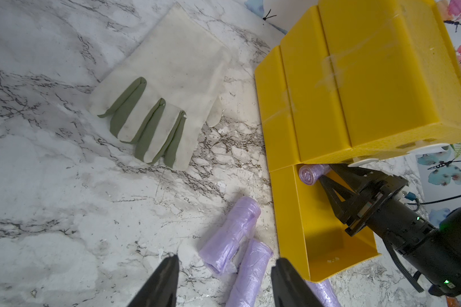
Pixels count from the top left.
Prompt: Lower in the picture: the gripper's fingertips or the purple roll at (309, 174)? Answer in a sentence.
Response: The gripper's fingertips are lower in the picture.

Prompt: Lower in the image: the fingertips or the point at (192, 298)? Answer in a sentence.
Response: The point at (192, 298) is lower in the image.

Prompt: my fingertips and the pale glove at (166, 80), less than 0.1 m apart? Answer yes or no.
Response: No.

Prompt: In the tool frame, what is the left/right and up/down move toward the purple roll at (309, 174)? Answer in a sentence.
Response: To line the gripper up with the purple roll at (309, 174) in its own frame, it should move 0.161 m right and 0.100 m down.

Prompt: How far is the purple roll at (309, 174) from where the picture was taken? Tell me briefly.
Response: 0.357 m.

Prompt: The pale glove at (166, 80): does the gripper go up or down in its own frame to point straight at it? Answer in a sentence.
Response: To aim directly at the pale glove at (166, 80), the end effector must shift, in its own frame, up.

